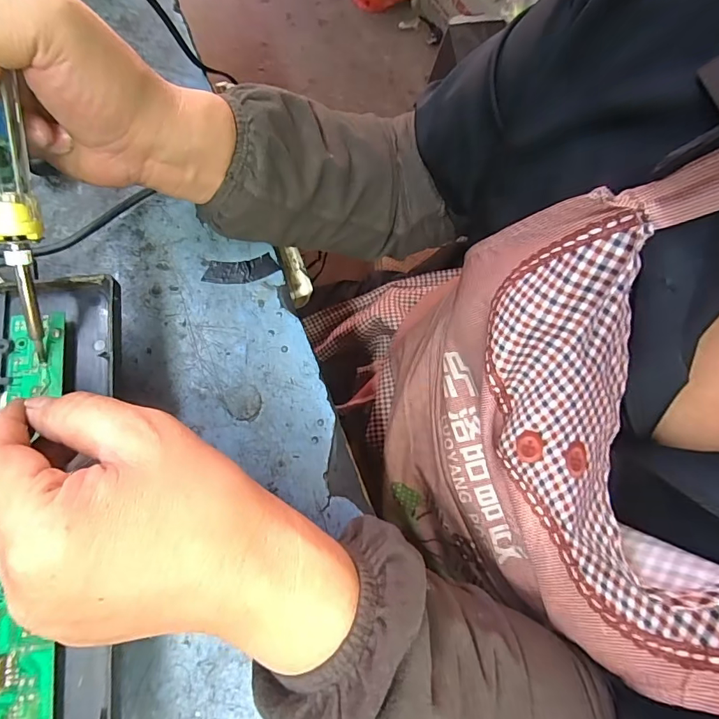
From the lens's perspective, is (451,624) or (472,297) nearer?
(451,624)

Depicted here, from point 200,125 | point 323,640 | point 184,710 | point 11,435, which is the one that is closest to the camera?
point 11,435

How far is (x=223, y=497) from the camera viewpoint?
0.590ft

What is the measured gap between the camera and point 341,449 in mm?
320

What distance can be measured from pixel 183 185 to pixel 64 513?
0.193 meters

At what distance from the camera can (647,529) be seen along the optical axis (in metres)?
0.230

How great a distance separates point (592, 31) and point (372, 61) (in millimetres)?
1307

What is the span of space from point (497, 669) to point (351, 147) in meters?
0.313

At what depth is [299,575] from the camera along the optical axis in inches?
7.53

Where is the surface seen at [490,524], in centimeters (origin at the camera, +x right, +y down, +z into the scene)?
(8.6, 11.0, 34.0)

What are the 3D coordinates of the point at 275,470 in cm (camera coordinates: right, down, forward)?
(-5.9, 7.3, 30.8)

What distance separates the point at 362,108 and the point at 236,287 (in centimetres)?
117.1

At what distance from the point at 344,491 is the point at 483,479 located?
0.326 feet

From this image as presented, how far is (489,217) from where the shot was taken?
293 mm

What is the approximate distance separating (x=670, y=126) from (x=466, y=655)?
0.247 meters

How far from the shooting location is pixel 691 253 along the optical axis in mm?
195

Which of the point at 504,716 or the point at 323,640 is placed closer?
the point at 323,640

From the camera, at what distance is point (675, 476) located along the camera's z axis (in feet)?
0.683

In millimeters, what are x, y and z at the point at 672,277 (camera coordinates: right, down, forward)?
(127, -36, 202)

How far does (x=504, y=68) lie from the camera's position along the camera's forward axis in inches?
10.20

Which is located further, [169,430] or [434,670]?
[434,670]

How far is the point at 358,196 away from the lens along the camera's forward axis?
322 millimetres

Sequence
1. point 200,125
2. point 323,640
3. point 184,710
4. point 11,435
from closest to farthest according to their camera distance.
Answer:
1. point 11,435
2. point 323,640
3. point 200,125
4. point 184,710
